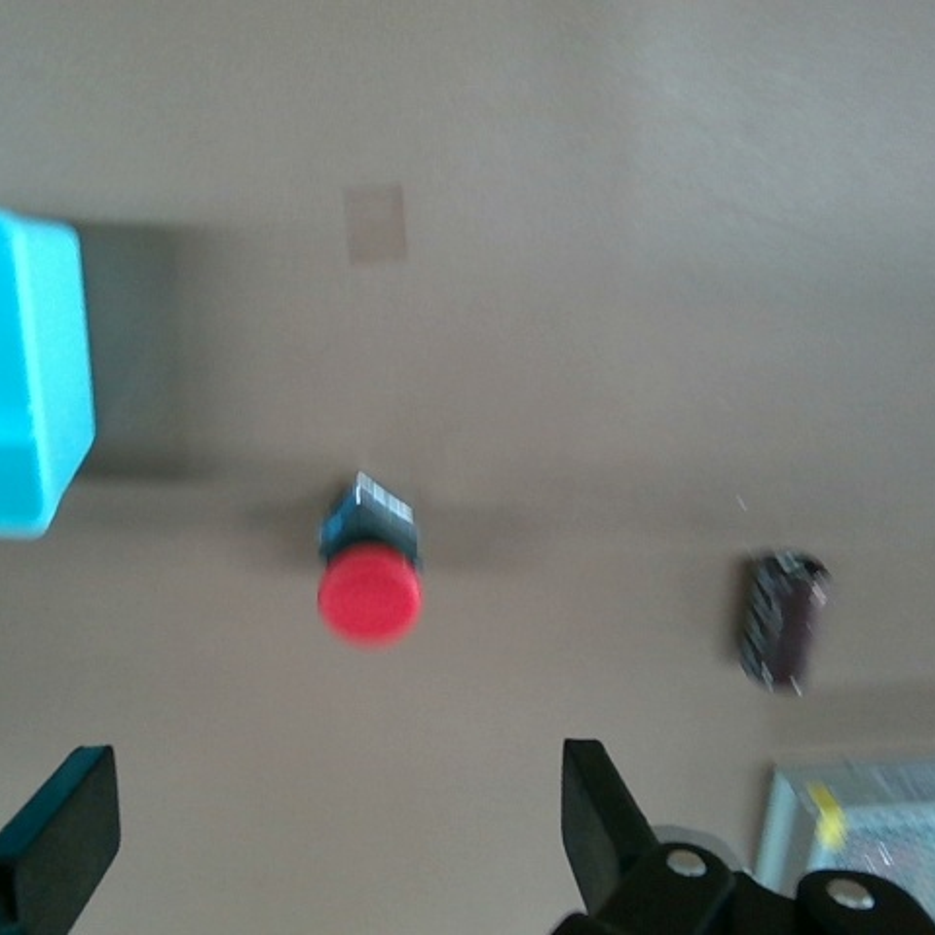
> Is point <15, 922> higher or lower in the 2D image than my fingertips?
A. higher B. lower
B
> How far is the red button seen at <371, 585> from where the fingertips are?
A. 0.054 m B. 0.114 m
B
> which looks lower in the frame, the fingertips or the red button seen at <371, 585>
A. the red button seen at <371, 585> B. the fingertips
B
